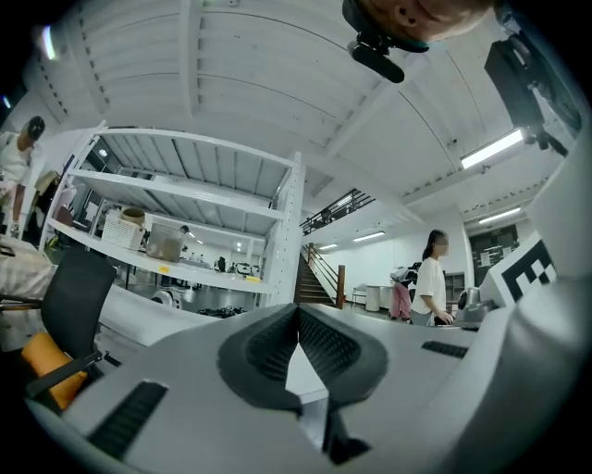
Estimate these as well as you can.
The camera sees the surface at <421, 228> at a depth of 2.98 meters.
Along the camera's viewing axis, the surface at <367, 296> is 3.62 meters out.
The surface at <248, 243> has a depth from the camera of 6.45 meters.
